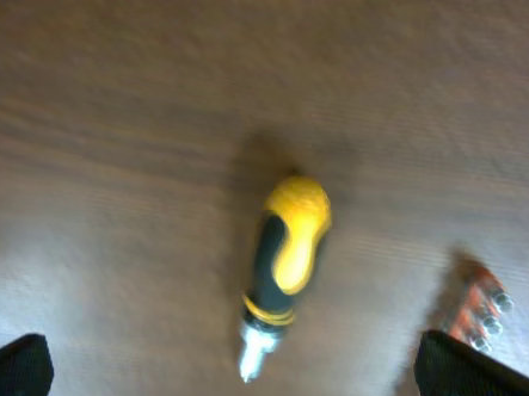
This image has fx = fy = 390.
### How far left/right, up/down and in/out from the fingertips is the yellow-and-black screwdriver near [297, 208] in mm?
Right by 26 millimeters, up by 4 millimeters and forward by 77 millimeters

